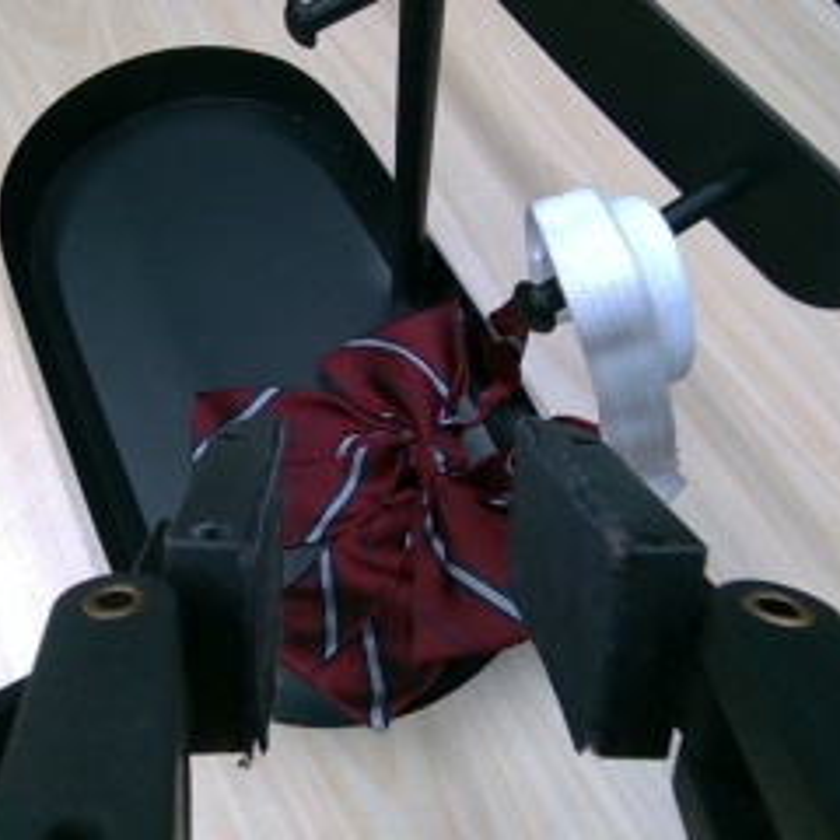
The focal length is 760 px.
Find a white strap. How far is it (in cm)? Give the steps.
Position in the image: (600, 243)
Edge pixels: (587, 358), (691, 309)
Apparent size = √((691 − 587)² + (358 − 309)²) = 115 px
Actual size ≈ 1.6 cm
Depth = focal length × actual size / apparent size = 760 × 1.6 / 115 = 10.6 cm
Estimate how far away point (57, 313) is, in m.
0.32
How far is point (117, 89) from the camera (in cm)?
34.6
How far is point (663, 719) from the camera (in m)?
0.07
